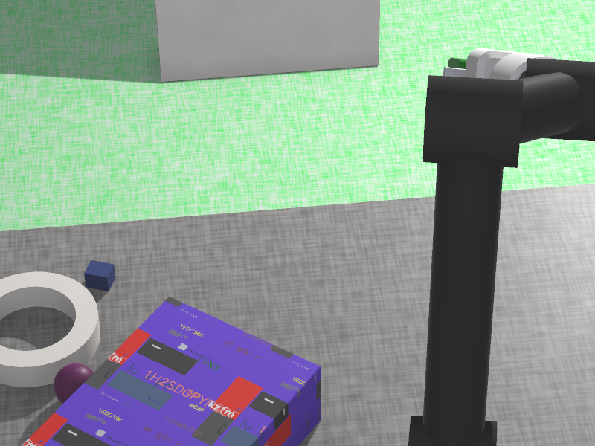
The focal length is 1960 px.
1. Please compare point (x=419, y=133) and point (x=286, y=413) and say which is nearer to the camera.
point (x=286, y=413)
2. Depth of the block at (x=100, y=275) from the viewer, in m?
1.69 meters
3. What's the range from the camera to point (x=268, y=445), in m?
1.51 meters
4. How far into the scene is point (x=31, y=217), counting from the camera, in m?
2.81 meters
5. What's the range from the camera to point (x=390, y=351), in m?
1.64 meters
6. Depth to point (x=94, y=307), please. Use m.
1.65 meters
7. How far is point (x=53, y=293) from me, looking through this camera, in m?
1.67 meters
